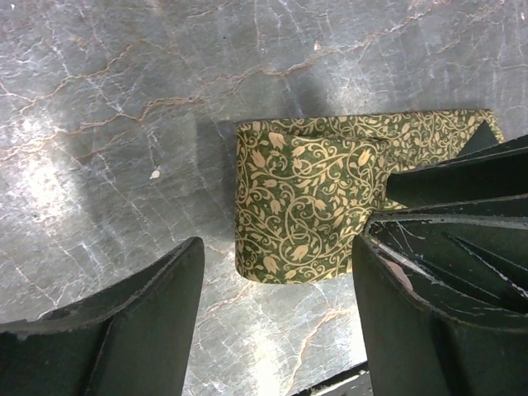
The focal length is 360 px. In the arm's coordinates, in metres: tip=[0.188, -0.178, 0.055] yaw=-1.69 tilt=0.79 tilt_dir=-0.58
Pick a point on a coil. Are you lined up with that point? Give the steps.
Coil: at (301, 207)
Spot straight below the gripper: (276, 243)
Gap right in the image ≈ 0.009 m
Gap up in the image ≈ 0.016 m
Image right, in the arm's axes = (cos(yaw), sin(yaw)) = (cos(-1.69), sin(-1.69)) = (-0.119, -0.993)
Image up, in the arm's axes = (-sin(yaw), cos(yaw)) = (0.993, -0.119)
Move = gap right · image right + gap up · image up = 0.009 · (-0.119, -0.993) + 0.016 · (0.993, -0.119) = (0.015, -0.011) m
Goal = tip + move = (0.188, -0.178) + (0.015, -0.011) = (0.203, -0.189) m
Distance to move = √(0.015² + (-0.011)²) = 0.019 m
Lined up (within 0.02 m)? 0.019 < 0.02, so yes
